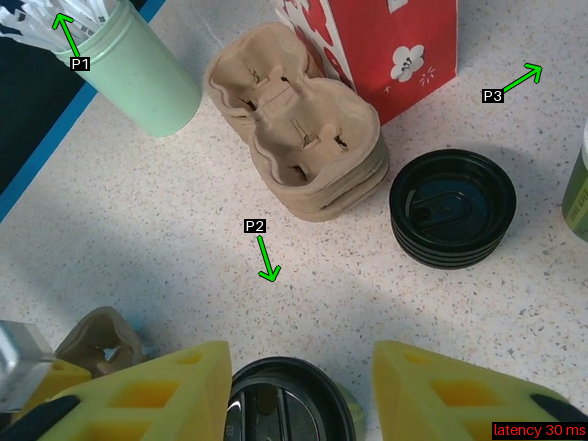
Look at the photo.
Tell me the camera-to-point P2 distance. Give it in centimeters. Approximately 36 centimeters.
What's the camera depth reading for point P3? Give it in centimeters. Approximately 35 centimeters.
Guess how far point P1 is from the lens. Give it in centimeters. Approximately 35 centimeters.
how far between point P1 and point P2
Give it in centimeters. Approximately 33 centimeters.
